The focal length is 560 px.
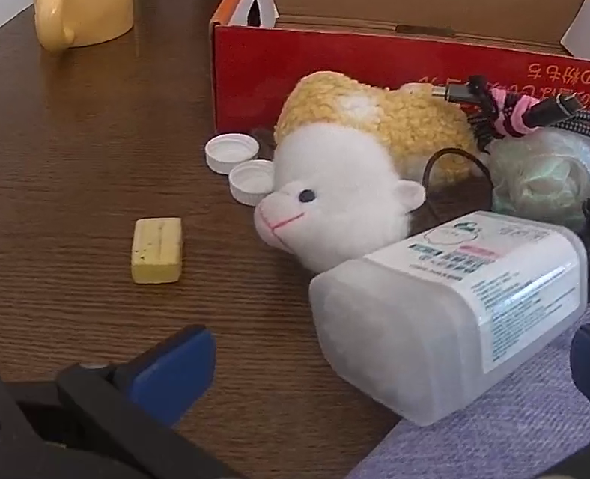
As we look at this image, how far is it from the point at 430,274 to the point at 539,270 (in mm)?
37

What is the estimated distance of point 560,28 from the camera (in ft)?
1.591

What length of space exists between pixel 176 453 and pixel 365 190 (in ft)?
0.520

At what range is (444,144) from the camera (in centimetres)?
26.2

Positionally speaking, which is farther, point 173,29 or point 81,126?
point 173,29

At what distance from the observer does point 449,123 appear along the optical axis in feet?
0.865

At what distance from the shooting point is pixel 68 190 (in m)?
0.292

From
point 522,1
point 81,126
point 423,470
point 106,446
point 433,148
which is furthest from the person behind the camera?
point 522,1

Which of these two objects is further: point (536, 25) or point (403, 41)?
point (536, 25)

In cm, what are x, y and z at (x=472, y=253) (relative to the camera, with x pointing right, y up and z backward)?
(6.0, -0.5, -18.2)

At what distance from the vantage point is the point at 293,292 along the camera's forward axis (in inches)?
9.44

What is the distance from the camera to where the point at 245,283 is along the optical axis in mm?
243

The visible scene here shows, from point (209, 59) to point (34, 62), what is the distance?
160 millimetres

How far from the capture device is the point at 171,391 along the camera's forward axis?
0.380ft

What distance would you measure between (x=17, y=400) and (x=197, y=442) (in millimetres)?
104

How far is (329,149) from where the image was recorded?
232 millimetres

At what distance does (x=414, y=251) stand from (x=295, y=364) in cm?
6.3

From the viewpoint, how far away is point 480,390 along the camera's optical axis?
16.5 cm

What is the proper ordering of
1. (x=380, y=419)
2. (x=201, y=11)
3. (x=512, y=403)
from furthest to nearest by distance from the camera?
(x=201, y=11), (x=380, y=419), (x=512, y=403)

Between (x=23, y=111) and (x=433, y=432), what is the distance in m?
0.346

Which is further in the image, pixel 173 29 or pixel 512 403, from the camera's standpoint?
pixel 173 29

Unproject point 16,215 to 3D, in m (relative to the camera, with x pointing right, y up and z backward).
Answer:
(-0.151, 0.010, -0.275)

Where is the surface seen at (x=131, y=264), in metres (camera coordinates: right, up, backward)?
(-0.076, -0.012, -0.250)
